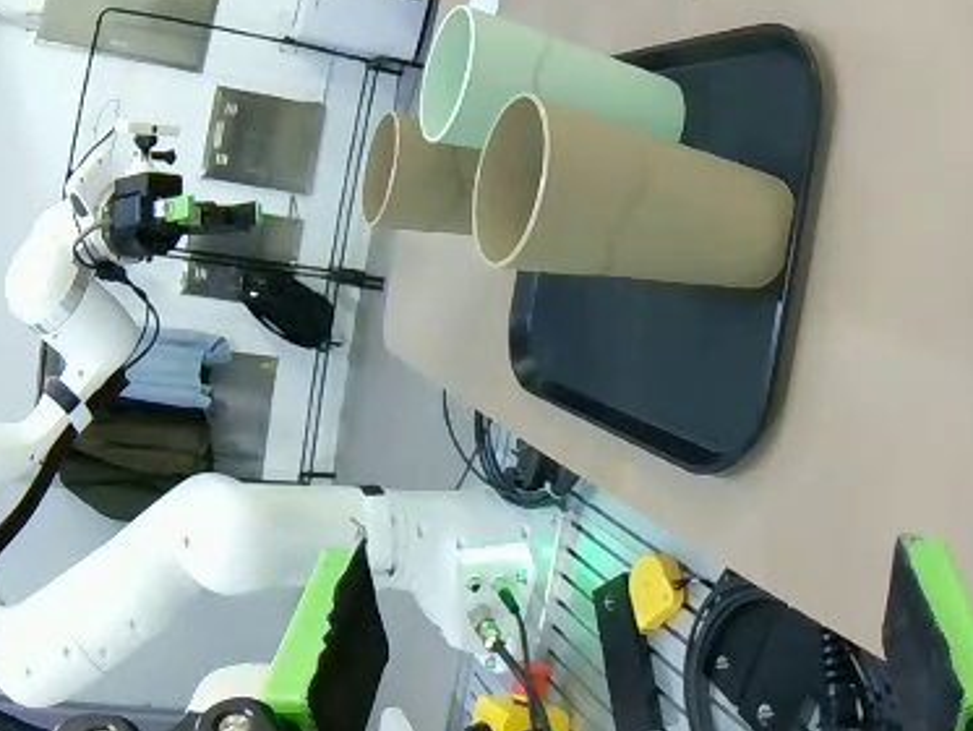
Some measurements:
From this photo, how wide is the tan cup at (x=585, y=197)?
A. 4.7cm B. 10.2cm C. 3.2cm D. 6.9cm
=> D
